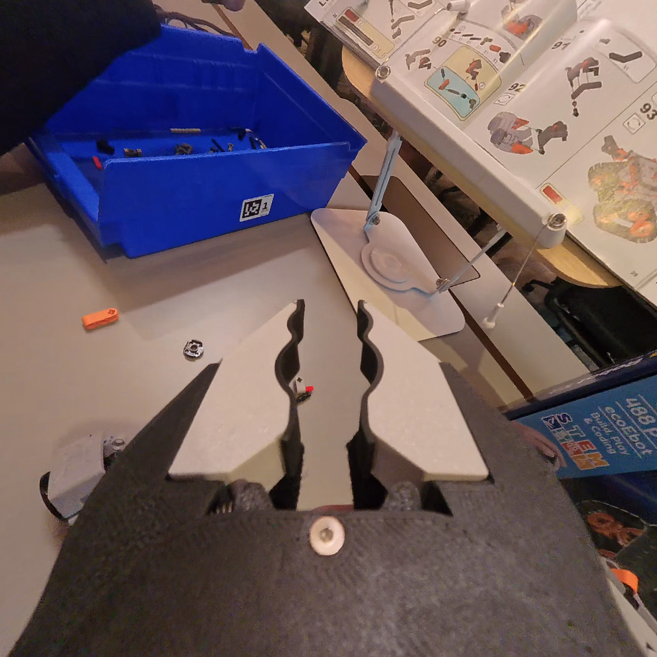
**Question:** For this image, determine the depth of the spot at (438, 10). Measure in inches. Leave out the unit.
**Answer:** 10.3

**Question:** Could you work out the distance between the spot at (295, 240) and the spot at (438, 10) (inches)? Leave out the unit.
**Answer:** 9.6

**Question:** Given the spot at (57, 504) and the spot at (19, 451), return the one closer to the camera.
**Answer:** spot at (57, 504)

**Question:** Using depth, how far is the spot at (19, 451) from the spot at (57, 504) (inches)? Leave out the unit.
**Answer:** 2.5

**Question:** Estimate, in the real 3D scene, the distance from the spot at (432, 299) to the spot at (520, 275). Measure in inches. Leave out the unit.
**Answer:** 88.9

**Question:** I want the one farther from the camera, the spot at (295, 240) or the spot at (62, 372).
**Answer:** spot at (295, 240)

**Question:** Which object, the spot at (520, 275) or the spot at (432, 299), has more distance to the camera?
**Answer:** spot at (520, 275)

